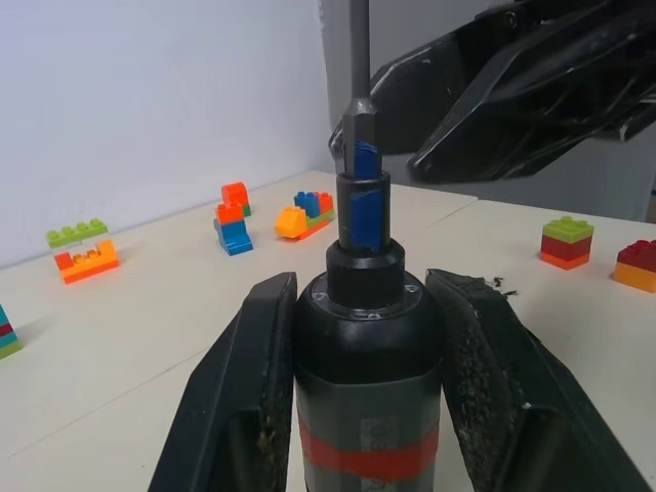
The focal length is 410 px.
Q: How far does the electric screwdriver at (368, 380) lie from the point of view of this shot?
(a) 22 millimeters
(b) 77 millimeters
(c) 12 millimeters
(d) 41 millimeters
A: b
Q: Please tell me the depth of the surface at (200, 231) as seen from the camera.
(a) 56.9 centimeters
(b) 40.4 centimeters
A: a
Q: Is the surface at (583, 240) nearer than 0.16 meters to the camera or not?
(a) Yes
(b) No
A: b
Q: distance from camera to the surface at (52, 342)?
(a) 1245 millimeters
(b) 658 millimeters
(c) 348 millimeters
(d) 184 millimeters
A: c
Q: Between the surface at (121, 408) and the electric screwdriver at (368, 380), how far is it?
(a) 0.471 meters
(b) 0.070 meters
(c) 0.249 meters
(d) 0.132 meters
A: c
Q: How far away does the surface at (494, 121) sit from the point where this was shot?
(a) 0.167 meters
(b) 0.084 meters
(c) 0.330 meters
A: b
